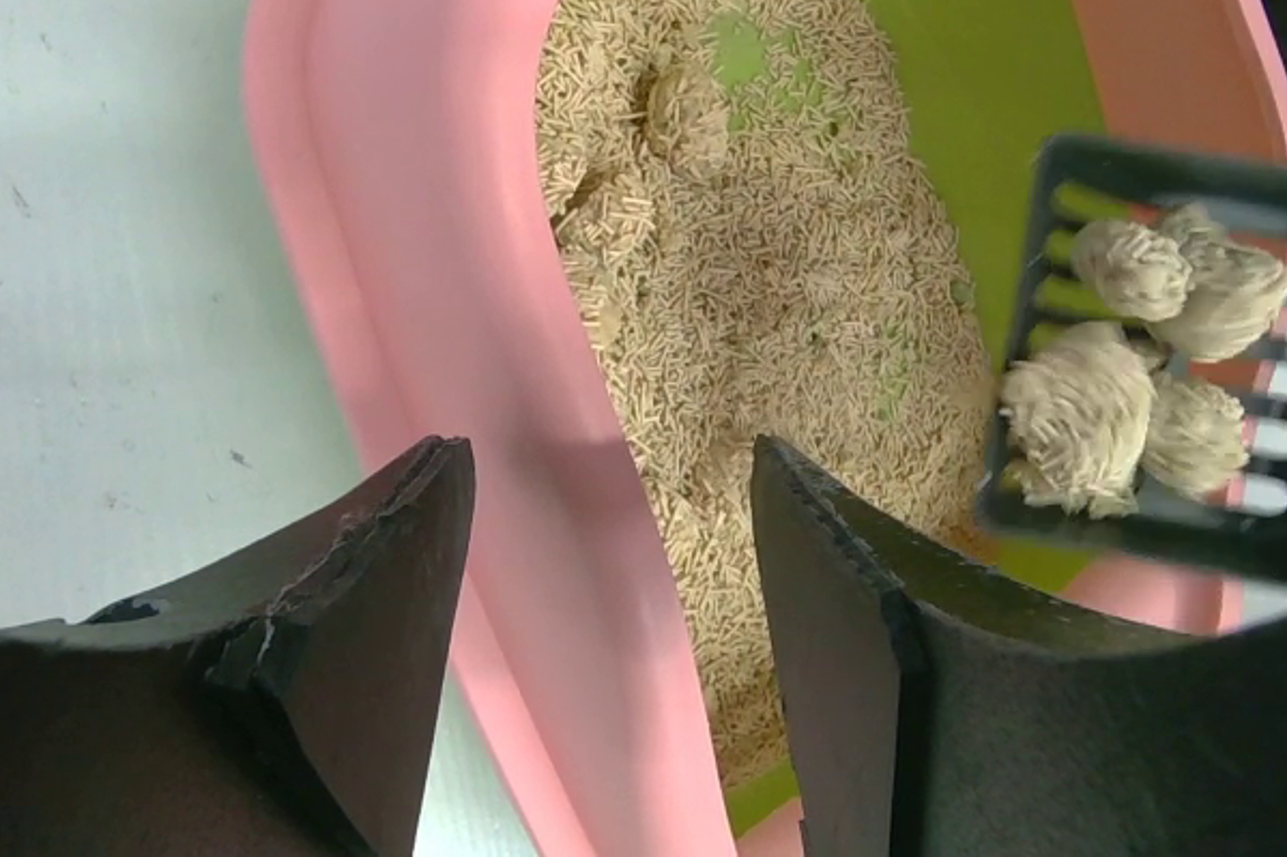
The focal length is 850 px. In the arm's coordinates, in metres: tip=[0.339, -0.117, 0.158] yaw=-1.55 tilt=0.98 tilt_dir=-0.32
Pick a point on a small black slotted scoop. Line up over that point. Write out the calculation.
Small black slotted scoop: pixel (1090, 179)
Where the gripper would land: (607, 451)
Gap right in the picture: about 0.115 m
Gap up in the picture: about 0.059 m
Picture right, in the arm's axes = (cos(yaw), sin(yaw)) = (cos(-1.55), sin(-1.55)) = (0.021, -1.000)
Picture up, in the arm's axes = (-sin(yaw), cos(yaw)) = (1.000, 0.021)
Move = gap right * picture right + gap up * picture up = 0.115 * (0.021, -1.000) + 0.059 * (1.000, 0.021) = (0.061, -0.114) m
New position = tip + move = (0.339, -0.117) + (0.061, -0.114) = (0.400, -0.231) m
Length of the move = sqrt(0.061^2 + (-0.114)^2) = 0.129 m
Lined up before moving (within 0.02 m)? 0.129 >= 0.02, so no
